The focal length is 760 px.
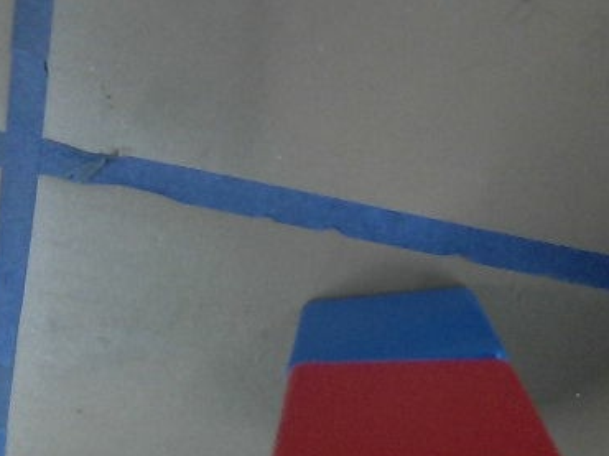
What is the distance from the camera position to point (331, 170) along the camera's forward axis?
0.208 meters

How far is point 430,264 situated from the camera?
0.691 feet

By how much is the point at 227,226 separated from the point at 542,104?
0.091 m

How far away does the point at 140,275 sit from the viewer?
217 mm

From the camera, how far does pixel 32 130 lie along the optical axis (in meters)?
0.211

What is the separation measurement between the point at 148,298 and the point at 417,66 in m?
0.098

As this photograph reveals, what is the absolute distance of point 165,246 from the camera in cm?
21.5

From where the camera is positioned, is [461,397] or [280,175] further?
[280,175]

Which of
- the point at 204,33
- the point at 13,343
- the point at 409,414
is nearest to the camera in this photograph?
the point at 409,414

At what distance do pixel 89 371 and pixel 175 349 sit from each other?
26mm

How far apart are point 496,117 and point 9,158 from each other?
13.2 cm

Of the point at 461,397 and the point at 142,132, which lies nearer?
the point at 461,397

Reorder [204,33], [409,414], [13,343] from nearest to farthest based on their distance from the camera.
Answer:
[409,414] → [204,33] → [13,343]

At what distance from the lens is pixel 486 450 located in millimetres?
128

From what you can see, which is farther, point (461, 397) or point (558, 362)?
point (558, 362)

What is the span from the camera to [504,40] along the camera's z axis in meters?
0.197

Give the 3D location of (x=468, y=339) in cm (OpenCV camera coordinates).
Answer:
(3.8, 2.6, 17.4)

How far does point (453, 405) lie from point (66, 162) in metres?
0.127

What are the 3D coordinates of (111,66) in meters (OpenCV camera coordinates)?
(-0.051, -0.042, 0.206)

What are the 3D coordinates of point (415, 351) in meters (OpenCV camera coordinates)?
(0.025, 0.028, 0.170)

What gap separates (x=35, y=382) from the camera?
0.743ft

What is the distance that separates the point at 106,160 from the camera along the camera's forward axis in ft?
0.694

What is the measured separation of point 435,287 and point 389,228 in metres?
0.021
